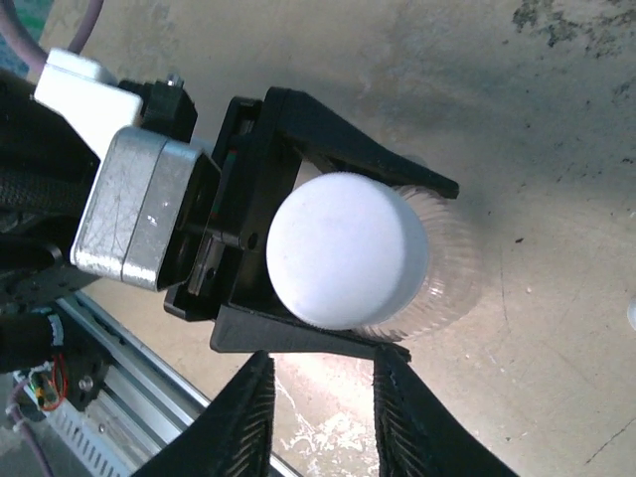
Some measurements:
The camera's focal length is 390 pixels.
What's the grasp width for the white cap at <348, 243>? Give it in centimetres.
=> Looks like 4.0 centimetres.
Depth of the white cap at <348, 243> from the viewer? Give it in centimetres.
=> Roughly 9.2 centimetres.
